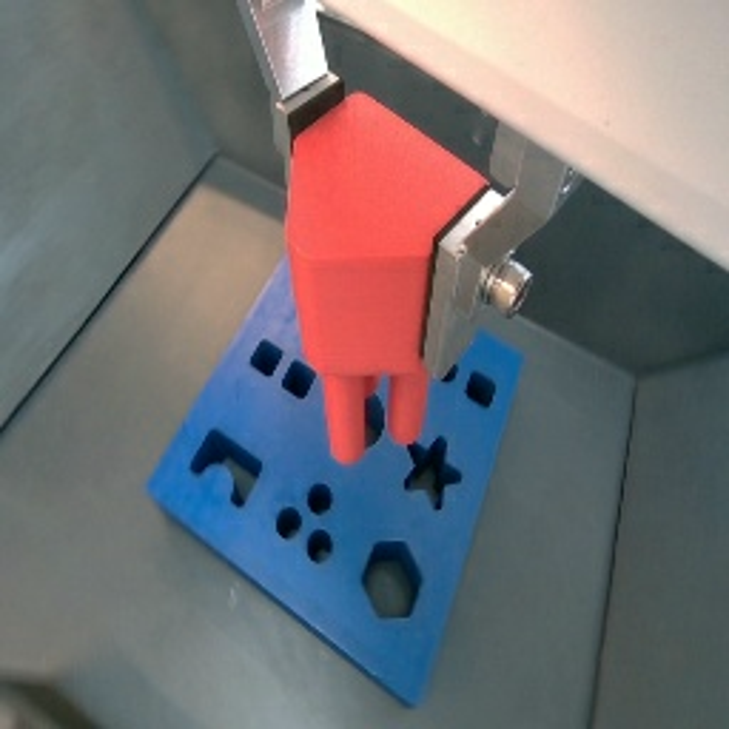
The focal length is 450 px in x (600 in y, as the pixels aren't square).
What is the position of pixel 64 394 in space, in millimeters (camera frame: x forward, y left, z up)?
(417, 276, -21)

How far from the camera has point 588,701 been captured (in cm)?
33.1

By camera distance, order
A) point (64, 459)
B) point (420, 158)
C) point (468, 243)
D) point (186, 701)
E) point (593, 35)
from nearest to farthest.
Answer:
point (593, 35)
point (468, 243)
point (420, 158)
point (186, 701)
point (64, 459)

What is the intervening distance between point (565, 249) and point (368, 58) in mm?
224

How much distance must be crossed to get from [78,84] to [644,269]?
0.559 metres

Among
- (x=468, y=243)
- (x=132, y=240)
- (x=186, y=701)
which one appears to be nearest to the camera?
(x=468, y=243)

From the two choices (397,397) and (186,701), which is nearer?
(397,397)

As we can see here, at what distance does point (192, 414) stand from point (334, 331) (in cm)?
26.6

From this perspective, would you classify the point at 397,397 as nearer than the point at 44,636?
Yes

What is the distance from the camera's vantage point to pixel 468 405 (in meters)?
0.368

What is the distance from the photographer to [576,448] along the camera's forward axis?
1.347 ft

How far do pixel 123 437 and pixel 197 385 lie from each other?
2.86 inches

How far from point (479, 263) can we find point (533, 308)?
0.384m

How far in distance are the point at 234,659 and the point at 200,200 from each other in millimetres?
371

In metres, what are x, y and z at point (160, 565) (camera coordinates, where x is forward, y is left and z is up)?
(0.360, 0.159, -0.123)

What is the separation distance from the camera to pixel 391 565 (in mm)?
360

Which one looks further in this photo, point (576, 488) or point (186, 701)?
point (576, 488)

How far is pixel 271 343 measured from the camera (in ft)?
1.267

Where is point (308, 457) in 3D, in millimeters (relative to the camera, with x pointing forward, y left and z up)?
(347, 37, -54)

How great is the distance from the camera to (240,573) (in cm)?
33.1

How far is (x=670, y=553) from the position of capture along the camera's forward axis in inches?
13.32

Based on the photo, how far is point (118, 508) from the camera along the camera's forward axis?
37.7 cm

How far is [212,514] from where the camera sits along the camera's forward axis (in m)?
0.328
